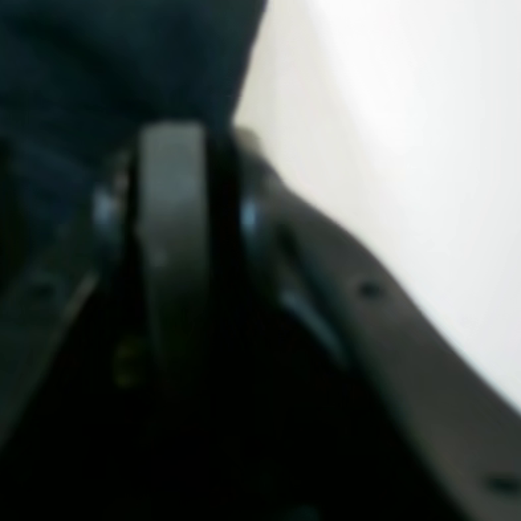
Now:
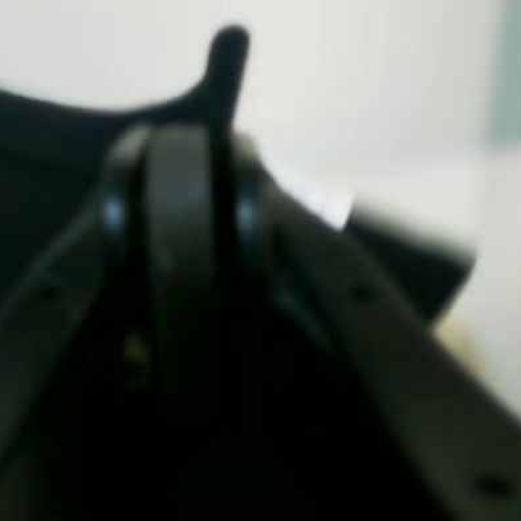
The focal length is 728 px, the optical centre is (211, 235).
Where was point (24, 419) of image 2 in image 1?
on the gripper
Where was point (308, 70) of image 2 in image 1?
hidden
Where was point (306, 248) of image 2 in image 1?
on the gripper
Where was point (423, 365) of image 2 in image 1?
on the gripper
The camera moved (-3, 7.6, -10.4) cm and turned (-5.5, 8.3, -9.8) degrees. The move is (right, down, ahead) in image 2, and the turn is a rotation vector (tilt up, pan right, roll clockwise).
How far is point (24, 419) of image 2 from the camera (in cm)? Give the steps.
Same point in image 1: it moves with the camera, so can't triangulate
Depth by eye ~ 6.6 cm
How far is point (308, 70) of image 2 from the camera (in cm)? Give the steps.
Same point in image 1: hidden, so can't triangulate
Depth by eye ~ 24.8 cm
